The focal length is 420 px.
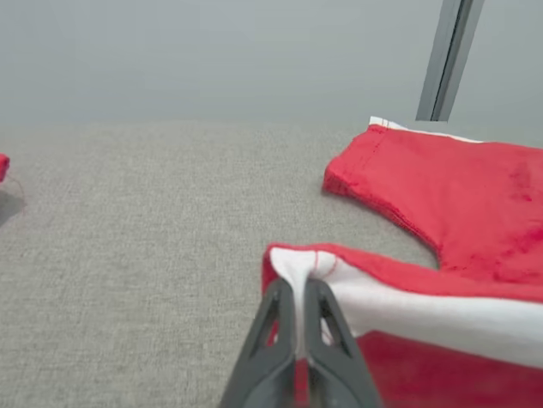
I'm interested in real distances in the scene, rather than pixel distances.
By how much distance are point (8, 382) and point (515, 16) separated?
0.799 meters

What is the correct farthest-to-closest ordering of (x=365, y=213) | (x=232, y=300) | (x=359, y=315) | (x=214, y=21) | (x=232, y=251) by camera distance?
(x=214, y=21), (x=365, y=213), (x=232, y=251), (x=232, y=300), (x=359, y=315)

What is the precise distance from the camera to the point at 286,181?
30.2 centimetres

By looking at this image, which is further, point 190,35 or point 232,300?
point 190,35

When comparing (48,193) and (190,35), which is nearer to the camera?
(48,193)

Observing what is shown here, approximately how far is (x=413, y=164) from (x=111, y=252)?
8.36 inches

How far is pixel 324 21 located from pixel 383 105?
16.7cm

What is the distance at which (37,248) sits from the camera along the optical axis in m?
0.238

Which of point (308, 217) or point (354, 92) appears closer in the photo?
point (308, 217)

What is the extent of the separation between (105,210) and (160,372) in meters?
0.130

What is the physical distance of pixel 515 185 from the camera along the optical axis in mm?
279

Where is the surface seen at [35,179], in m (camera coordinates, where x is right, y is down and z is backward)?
(-0.161, -0.016, -0.304)

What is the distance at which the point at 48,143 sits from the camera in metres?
0.357

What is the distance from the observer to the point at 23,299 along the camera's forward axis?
206mm

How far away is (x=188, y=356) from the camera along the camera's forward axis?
6.98 inches

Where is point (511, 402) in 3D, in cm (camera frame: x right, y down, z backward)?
(8.8, 7.2, -13.7)

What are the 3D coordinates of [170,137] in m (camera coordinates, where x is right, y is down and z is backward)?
(-0.083, -0.054, -0.369)

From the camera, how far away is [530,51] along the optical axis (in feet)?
2.291

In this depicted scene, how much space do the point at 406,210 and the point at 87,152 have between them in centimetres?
24.5

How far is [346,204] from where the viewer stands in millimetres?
275

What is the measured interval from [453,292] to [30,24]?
2.333 feet

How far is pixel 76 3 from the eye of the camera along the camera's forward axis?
0.629 m

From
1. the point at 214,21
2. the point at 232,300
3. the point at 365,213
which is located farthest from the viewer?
the point at 214,21
